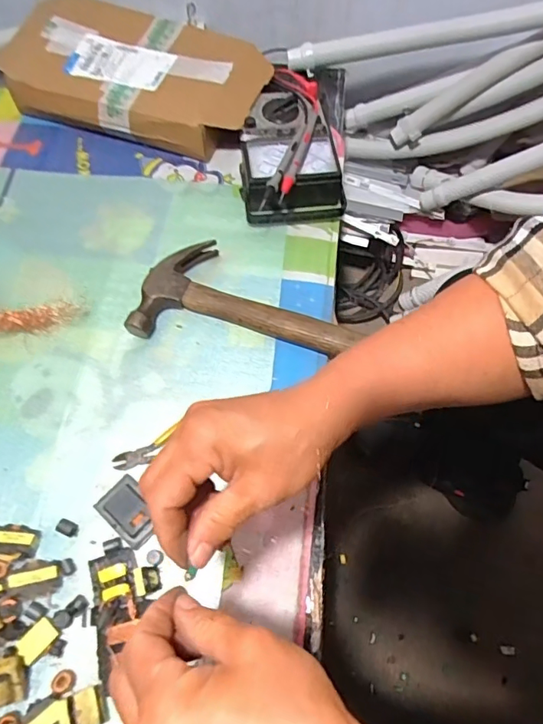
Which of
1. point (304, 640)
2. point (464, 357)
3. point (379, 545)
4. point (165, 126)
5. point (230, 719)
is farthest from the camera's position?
point (379, 545)

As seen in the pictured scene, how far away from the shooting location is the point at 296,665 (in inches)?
8.91

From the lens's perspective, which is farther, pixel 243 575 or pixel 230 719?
pixel 243 575

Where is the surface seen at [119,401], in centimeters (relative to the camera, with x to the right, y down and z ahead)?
(-15.2, 4.0, 51.1)

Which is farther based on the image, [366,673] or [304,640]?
[366,673]

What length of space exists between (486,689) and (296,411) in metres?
0.596

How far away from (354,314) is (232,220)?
33.9cm

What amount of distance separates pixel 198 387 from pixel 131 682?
0.308 metres

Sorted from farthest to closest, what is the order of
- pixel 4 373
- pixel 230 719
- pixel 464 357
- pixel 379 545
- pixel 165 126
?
pixel 379 545 → pixel 165 126 → pixel 4 373 → pixel 464 357 → pixel 230 719

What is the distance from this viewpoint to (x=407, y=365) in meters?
0.294

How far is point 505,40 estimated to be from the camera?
0.701m

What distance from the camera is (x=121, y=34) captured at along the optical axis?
26.92 inches

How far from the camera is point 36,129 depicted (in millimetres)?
676

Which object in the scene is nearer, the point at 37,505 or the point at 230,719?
the point at 230,719

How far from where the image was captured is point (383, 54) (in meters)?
0.721

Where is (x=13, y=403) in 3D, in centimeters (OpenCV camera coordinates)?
(-25.8, 4.1, 51.6)

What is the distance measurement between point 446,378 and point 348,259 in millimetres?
655

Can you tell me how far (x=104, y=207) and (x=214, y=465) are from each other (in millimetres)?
460

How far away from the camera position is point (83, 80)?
638 mm

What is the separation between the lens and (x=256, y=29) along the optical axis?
0.760 metres

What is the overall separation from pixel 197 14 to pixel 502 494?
810mm

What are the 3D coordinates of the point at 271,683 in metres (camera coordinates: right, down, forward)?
(0.000, 0.138, 0.217)

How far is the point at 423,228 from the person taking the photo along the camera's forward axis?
35.46 inches
